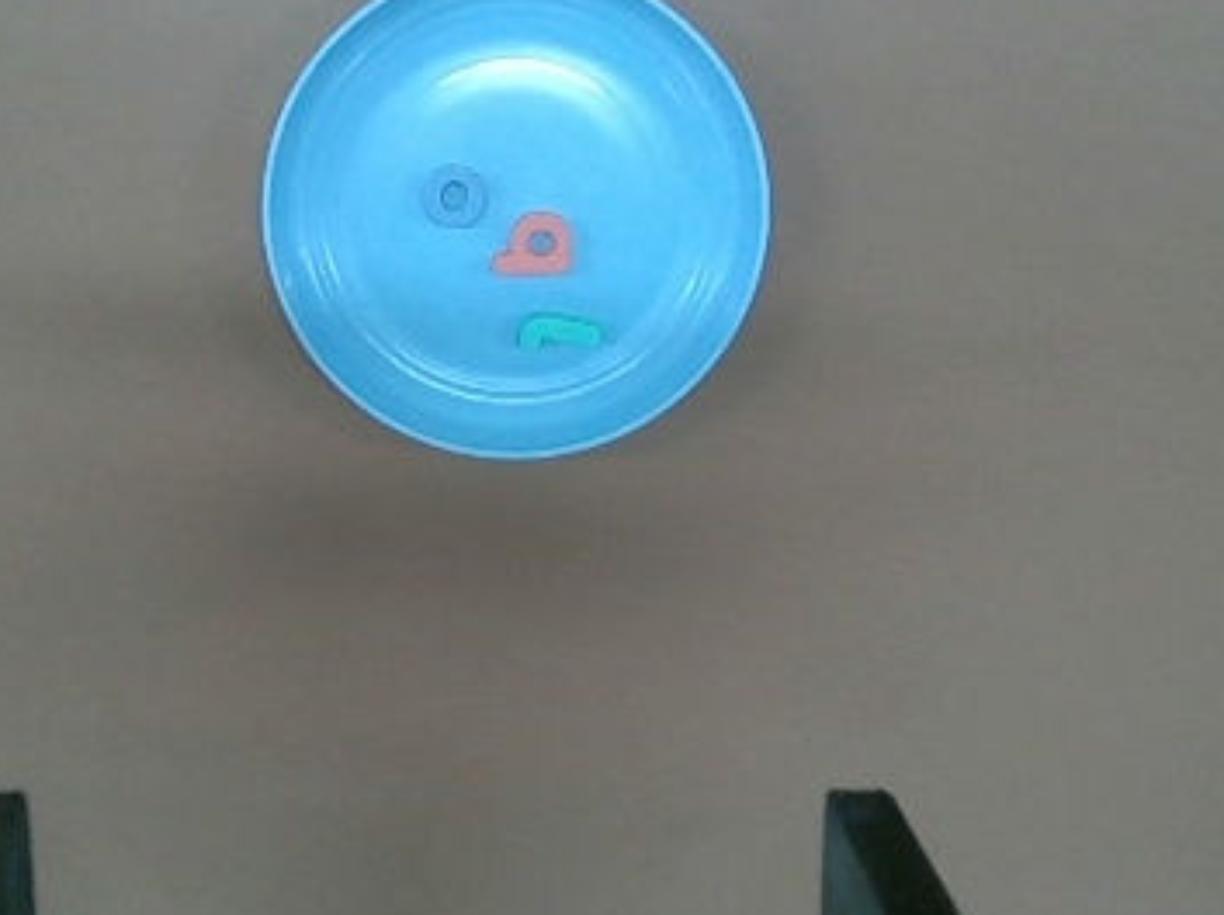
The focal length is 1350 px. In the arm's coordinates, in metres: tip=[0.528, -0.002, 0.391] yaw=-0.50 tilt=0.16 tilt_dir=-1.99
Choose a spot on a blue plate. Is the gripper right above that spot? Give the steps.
Blue plate: pixel (518, 175)
Going straight down, the gripper lands at: (478, 232)
Gap right in the picture ≈ 0.016 m
Gap up in the picture ≈ 0.023 m
Picture right, in the arm's axes = (cos(yaw), sin(yaw)) = (cos(-0.50), sin(-0.50)) = (0.878, -0.479)
Picture up, in the arm's axes = (-sin(yaw), cos(yaw)) = (0.479, 0.878)
Move = gap right × picture right + gap up × picture up = 0.016 × (0.878, -0.479) + 0.023 × (0.479, 0.878) = (0.025, 0.013) m
Goal = tip + move = (0.528, -0.002) + (0.025, 0.013) = (0.553, 0.011) m
Length of the move = √(0.025² + 0.013²) = 0.028 m
Lined up (within 0.02 m)? 0.028 ≥ 0.02, so no
